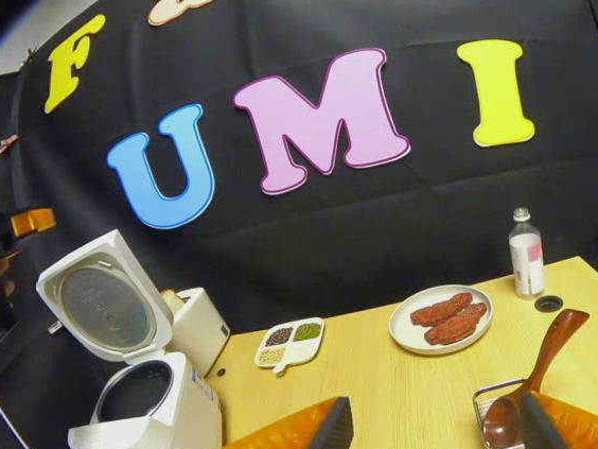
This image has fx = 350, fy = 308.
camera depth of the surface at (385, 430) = 15 inches
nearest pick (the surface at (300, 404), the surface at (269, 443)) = The surface at (269, 443)
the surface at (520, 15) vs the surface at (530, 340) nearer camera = The surface at (530, 340)
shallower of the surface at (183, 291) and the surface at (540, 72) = The surface at (540, 72)
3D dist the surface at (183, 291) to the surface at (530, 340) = 34 inches
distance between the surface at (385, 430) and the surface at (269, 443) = 15 inches
